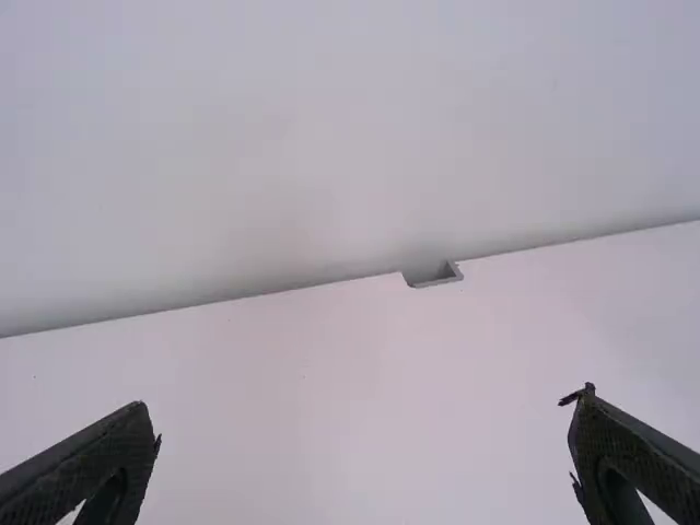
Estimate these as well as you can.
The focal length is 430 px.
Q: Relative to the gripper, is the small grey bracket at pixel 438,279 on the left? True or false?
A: false
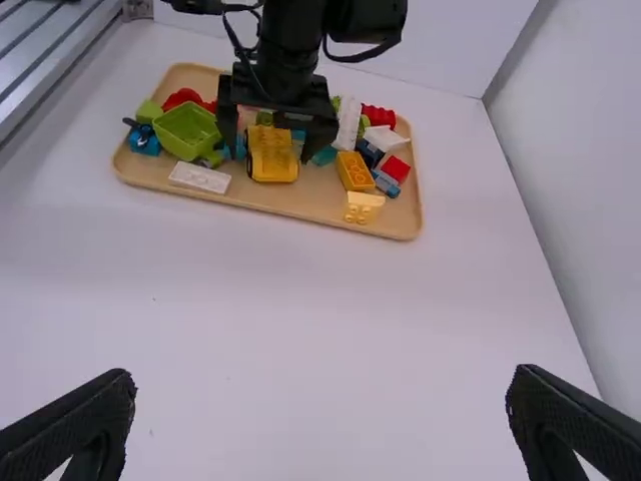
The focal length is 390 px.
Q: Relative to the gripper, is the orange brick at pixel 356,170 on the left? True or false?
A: false
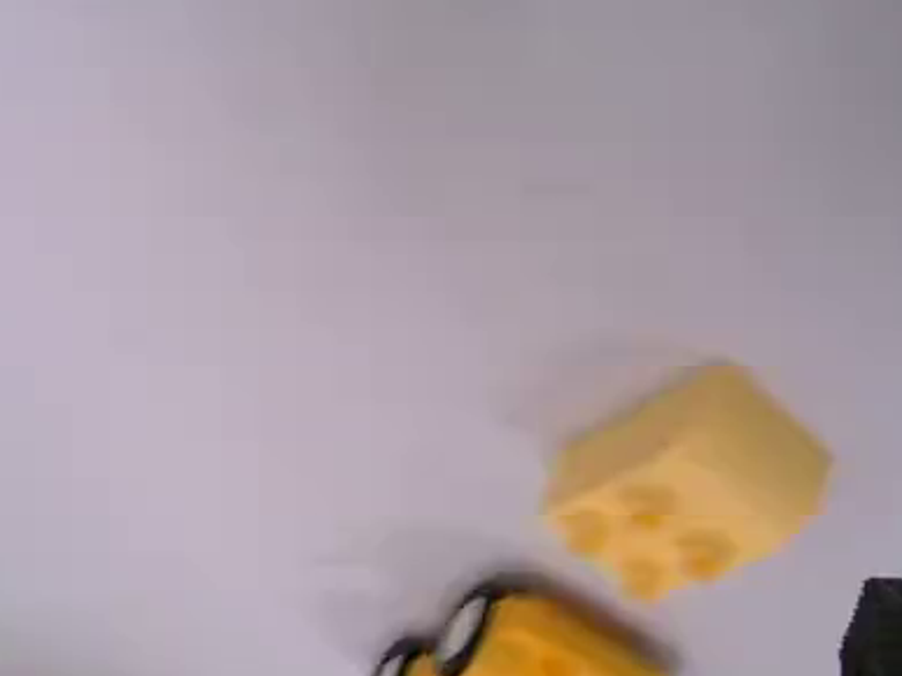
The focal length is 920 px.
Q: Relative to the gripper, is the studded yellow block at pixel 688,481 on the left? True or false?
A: false
